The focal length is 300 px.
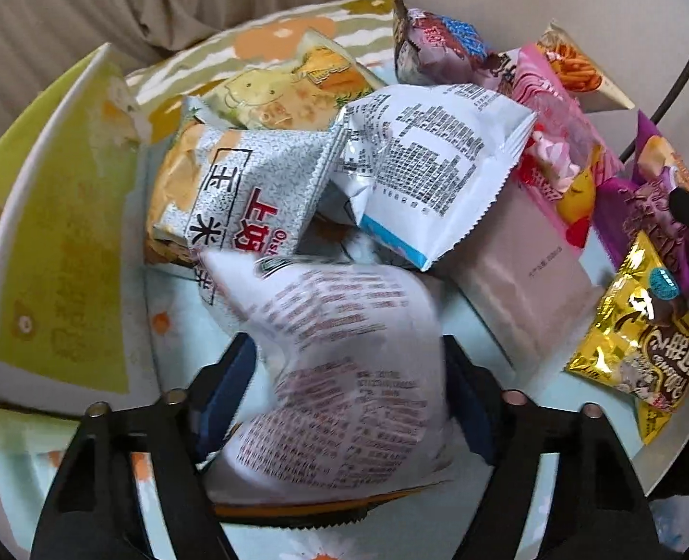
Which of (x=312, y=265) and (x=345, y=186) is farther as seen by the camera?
(x=345, y=186)

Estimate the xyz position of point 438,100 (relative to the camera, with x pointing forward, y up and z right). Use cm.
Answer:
(9.7, 7.0, 3.7)

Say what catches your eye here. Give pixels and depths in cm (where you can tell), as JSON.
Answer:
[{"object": "gold bag", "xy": [635, 352]}, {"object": "white rice-cracker bag", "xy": [251, 199], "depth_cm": 11.3}, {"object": "yellow-green box", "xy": [59, 266]}]

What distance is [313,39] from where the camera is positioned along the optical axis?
17.8 centimetres

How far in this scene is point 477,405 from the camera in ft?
0.234

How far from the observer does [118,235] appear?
0.142 meters

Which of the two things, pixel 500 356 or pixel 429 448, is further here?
pixel 500 356

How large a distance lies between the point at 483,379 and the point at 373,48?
748 mm

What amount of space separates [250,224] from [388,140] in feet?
0.212

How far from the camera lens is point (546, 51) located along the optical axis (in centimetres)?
13.3

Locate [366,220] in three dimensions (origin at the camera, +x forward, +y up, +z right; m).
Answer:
(0.116, 0.024, 0.009)

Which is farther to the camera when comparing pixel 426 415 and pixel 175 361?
pixel 175 361

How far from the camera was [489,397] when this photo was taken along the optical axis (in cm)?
7.2

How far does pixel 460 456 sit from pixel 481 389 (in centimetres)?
6.9

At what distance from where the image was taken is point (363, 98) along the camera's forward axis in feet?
0.389

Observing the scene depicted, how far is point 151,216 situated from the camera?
0.405 ft

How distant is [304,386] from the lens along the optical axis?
0.071 m

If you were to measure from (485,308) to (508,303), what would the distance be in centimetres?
1.4
